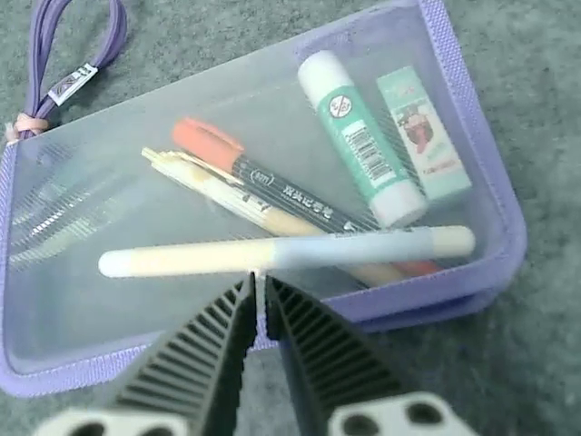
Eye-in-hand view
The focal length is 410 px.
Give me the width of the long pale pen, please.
1.1 centimeters.
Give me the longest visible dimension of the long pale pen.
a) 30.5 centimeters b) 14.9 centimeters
b
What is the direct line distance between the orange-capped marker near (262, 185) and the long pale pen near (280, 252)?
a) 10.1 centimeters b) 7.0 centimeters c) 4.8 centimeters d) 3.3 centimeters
c
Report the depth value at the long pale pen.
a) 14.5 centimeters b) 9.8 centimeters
a
